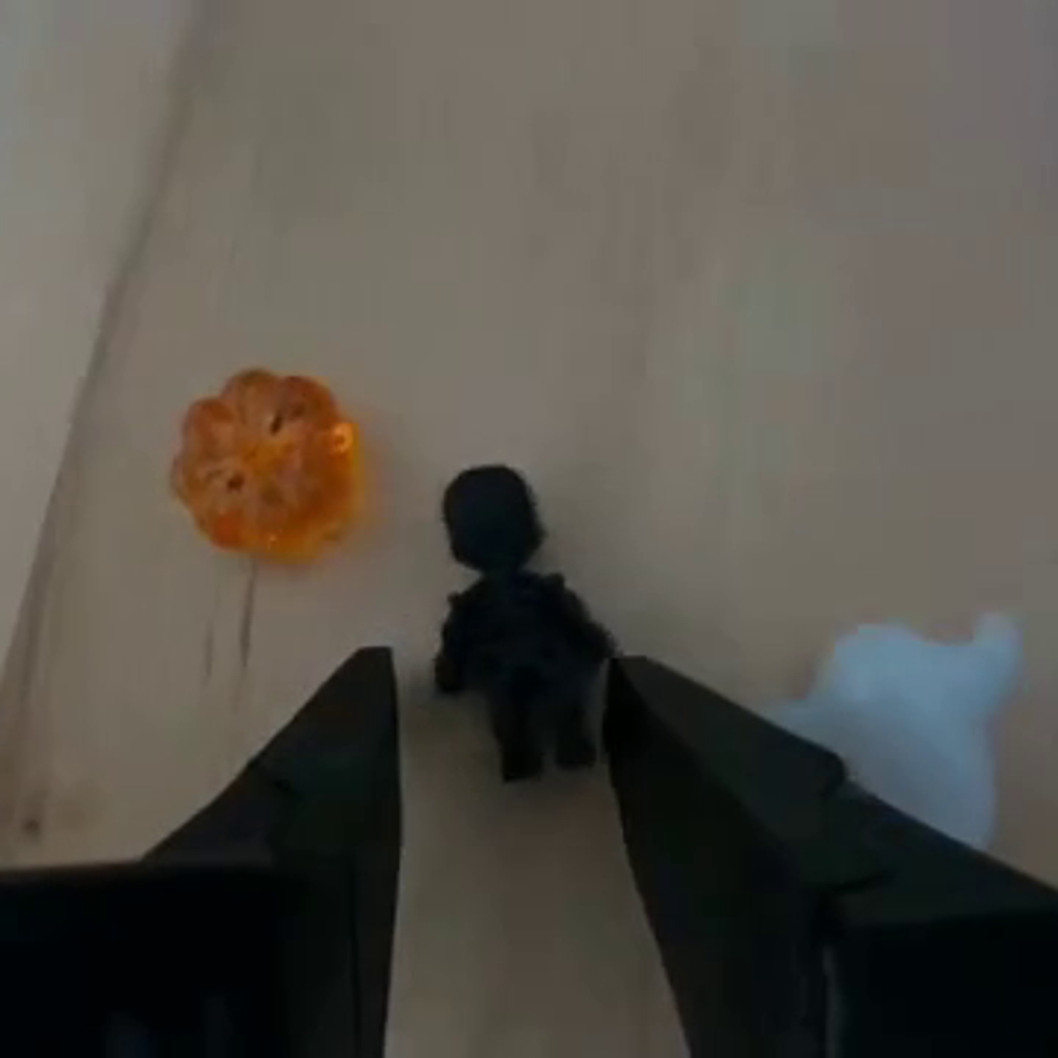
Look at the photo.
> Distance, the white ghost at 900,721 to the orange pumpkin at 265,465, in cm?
Estimated: 7.9 centimeters.
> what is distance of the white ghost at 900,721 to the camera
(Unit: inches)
It's 4.1 inches away.
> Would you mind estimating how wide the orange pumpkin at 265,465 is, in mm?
23 millimeters wide.
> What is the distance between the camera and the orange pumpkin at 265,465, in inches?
Somewhere near 4.6 inches.
